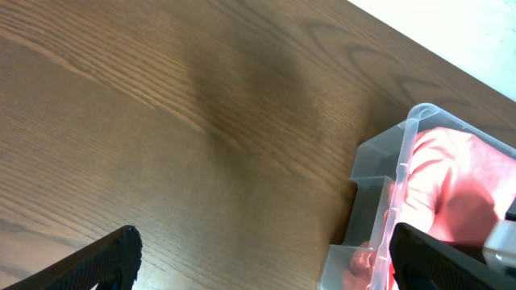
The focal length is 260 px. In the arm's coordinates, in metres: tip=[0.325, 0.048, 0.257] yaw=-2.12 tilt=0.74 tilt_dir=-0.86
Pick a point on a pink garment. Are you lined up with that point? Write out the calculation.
Pink garment: pixel (459, 185)
Spot straight below the gripper: (204, 215)
Error right in the picture: about 0.259 m
Error up in the picture: about 0.037 m
Picture right, in the arm's axes = (cos(yaw), sin(yaw)) = (cos(-2.12), sin(-2.12)) = (-0.522, -0.853)
Picture up, in the arm's axes = (-sin(yaw), cos(yaw)) = (0.853, -0.522)
Move = error right * picture right + error up * picture up = 0.259 * (-0.522, -0.853) + 0.037 * (0.853, -0.522) = (-0.104, -0.240) m
Goal = tip + move = (0.325, 0.048) + (-0.104, -0.240) = (0.221, -0.192) m
Distance to move = sqrt((-0.104)^2 + (-0.240)^2) = 0.262 m
Lined up (within 0.02 m)? 0.262 >= 0.02, so no
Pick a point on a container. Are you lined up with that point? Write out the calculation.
Container: pixel (379, 161)
Spot straight below the gripper: (204, 215)
Error right in the picture: about 0.220 m
Error up in the picture: about 0.074 m
Picture right, in the arm's axes = (cos(yaw), sin(yaw)) = (cos(-2.12), sin(-2.12)) = (-0.522, -0.853)
Picture up, in the arm's axes = (-sin(yaw), cos(yaw)) = (0.853, -0.522)
Move = error right * picture right + error up * picture up = 0.220 * (-0.522, -0.853) + 0.074 * (0.853, -0.522) = (-0.052, -0.226) m
Goal = tip + move = (0.325, 0.048) + (-0.052, -0.226) = (0.273, -0.178) m
Distance to move = sqrt((-0.052)^2 + (-0.226)^2) = 0.232 m
Lined up (within 0.02 m)? 0.232 >= 0.02, so no
